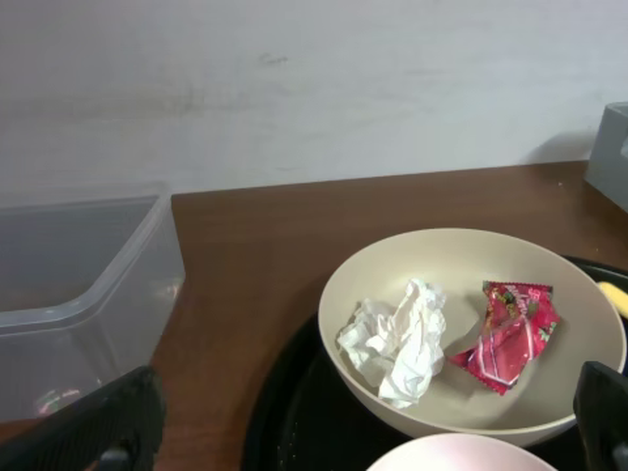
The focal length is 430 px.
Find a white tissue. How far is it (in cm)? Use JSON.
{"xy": [390, 342], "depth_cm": 28.2}
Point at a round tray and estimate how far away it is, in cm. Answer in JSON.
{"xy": [314, 431], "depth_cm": 26.9}
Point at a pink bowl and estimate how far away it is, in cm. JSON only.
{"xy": [452, 452], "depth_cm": 21.7}
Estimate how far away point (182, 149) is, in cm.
57.5
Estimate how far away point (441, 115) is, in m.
0.592
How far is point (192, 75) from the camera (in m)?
0.529
